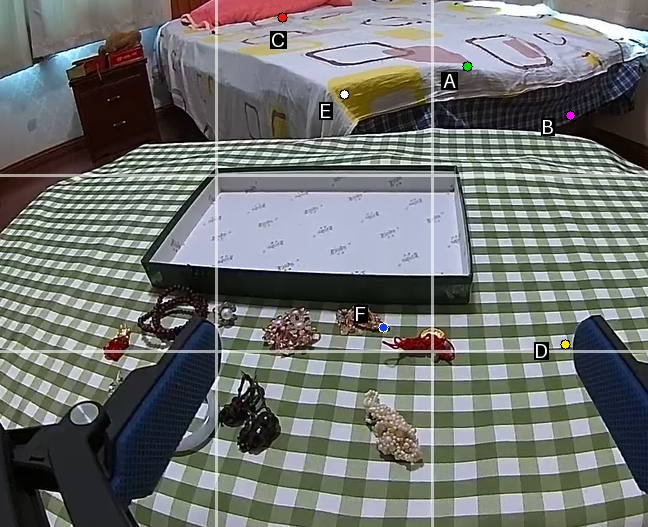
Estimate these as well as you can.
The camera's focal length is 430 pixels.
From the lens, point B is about 115.3 cm away.
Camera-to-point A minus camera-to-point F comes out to 51.7 cm.
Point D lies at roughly 31.6 cm from the camera.
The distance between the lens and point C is 193.9 cm.
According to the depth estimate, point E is 76.2 cm from the camera.
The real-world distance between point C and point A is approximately 144.0 cm.
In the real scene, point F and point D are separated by 15.8 cm, point to point.
